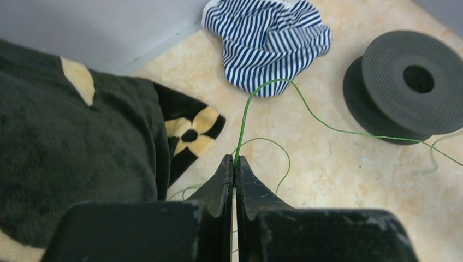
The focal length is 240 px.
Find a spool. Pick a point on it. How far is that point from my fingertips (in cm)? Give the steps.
Where the fingertips would meet: at (235, 161), depth ≈ 14.9 cm
Spool: at (402, 84), depth ≈ 38.9 cm
Ahead = object depth - fingertip depth = 38.9 - 14.9 = 24.0 cm
Right of the fingertips ≈ 27.9 cm
Down from the fingertips ≈ -9.7 cm
Distance = √(ahead² + right² + down²) = √(24.0² + 27.9² + (-9.7)²) = 38.1 cm
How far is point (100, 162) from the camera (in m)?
0.220
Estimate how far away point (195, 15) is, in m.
0.482
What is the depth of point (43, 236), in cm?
16.5
